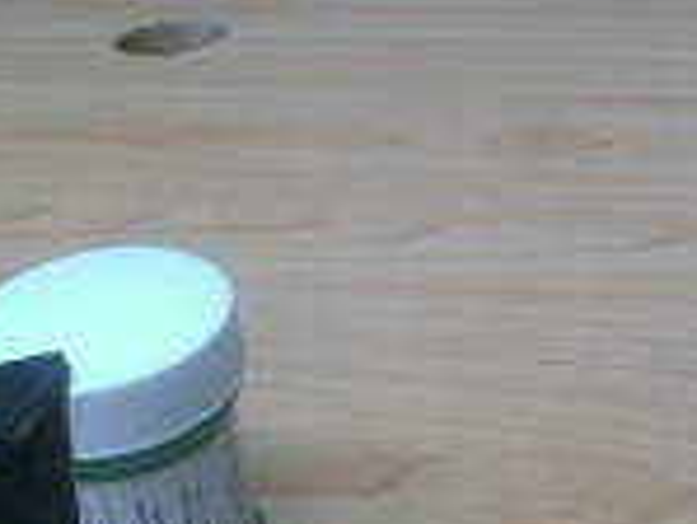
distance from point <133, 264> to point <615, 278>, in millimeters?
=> 135 mm.
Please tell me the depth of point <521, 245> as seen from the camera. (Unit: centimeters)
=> 27.2 cm.
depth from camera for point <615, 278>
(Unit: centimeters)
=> 25.4 cm.
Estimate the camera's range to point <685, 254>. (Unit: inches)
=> 10.3 in.
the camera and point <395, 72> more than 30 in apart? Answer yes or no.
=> No.
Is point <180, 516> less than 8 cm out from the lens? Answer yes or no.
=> No.
